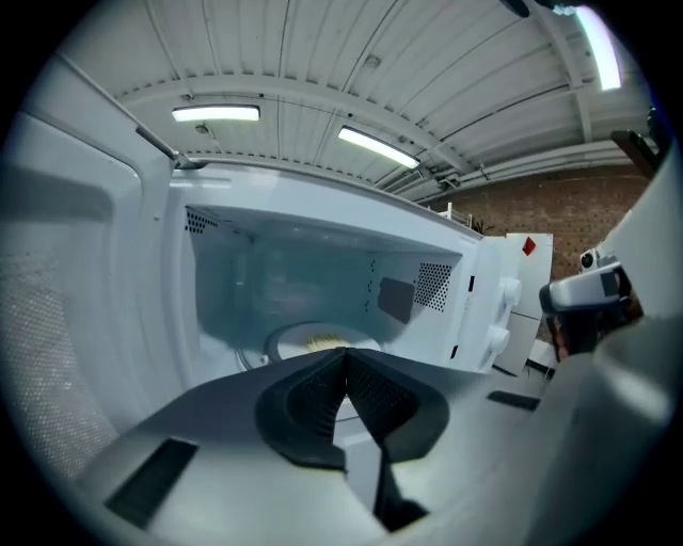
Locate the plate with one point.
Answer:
(307, 342)

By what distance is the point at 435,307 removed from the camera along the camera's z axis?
0.21 metres

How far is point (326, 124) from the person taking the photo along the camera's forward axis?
73.61 inches

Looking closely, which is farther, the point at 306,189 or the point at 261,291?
the point at 261,291

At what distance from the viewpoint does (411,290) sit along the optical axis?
0.858ft

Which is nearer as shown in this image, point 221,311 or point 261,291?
point 221,311

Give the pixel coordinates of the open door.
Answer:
[64,353]

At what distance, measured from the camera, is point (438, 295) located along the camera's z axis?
210 mm

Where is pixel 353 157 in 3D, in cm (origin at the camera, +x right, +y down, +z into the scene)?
(20.3, -214.5, 266.2)

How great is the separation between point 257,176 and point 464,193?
11.026 ft

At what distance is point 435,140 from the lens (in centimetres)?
175.2

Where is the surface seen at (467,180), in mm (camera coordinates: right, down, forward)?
(2075, -1511, 2084)

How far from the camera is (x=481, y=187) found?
199.4 cm

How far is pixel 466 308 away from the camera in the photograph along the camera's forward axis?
0.617 feet

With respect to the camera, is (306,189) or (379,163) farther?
(379,163)

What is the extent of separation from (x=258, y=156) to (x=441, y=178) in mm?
3609

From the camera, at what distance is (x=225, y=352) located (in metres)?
0.18

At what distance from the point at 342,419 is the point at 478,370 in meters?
0.20

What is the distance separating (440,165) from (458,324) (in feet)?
10.68
